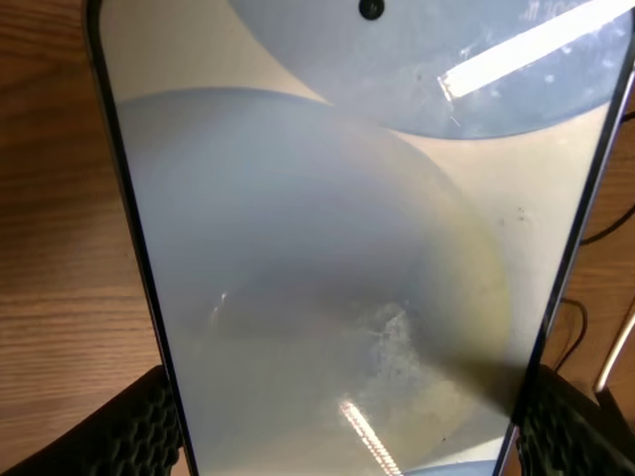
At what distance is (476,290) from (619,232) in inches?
18.52

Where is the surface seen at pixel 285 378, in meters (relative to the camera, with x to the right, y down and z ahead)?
(-0.006, 0.027, 0.083)

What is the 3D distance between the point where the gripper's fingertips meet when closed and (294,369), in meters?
0.017

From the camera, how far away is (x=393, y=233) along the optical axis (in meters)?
0.069

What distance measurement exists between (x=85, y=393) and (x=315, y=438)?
23.6cm

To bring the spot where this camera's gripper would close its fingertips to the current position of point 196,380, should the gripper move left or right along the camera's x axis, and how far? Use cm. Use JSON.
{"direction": "left", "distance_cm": 2.7}

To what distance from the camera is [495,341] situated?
79mm

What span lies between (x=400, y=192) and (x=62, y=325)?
9.79 inches

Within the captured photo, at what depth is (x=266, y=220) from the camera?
6.8 cm

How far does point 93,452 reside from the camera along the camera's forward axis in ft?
0.206

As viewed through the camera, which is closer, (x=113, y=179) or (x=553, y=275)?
(x=553, y=275)

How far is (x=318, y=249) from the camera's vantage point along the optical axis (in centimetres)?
7.1

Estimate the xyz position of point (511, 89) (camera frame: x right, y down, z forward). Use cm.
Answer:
(2.7, -2.1, 5.9)

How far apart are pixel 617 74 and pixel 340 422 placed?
0.253ft

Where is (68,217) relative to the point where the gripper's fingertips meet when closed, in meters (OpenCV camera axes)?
(-0.134, -0.045, 0.135)

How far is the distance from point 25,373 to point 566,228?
288mm

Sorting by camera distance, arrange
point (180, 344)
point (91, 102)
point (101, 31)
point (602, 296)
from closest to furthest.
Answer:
point (101, 31) < point (180, 344) < point (91, 102) < point (602, 296)

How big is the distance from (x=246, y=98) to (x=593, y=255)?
0.483 m

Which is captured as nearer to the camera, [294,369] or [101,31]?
[101,31]

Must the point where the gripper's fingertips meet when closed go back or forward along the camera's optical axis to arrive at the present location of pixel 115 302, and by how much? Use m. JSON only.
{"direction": "forward", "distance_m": 0.161}

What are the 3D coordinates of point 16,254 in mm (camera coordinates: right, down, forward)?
(-155, 9, 227)

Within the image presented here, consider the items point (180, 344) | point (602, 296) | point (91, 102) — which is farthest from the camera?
point (602, 296)

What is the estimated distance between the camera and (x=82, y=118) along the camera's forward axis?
215 millimetres

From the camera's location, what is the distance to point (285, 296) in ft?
0.245

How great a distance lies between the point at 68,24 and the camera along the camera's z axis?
0.199 meters

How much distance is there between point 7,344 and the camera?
0.793 ft

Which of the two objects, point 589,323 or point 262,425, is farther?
point 589,323
